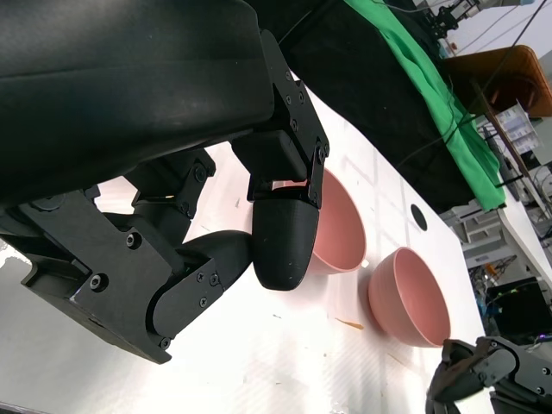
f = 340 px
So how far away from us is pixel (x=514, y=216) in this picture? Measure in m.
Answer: 1.27 meters
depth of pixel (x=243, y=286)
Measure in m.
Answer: 0.28 meters
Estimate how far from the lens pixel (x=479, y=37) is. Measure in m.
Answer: 1.40 meters
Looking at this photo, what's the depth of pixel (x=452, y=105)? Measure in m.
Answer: 0.95 meters
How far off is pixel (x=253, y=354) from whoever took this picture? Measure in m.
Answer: 0.26 meters
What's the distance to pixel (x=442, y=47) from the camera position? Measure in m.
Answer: 1.29 meters
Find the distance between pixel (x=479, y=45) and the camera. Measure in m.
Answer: 1.42 meters
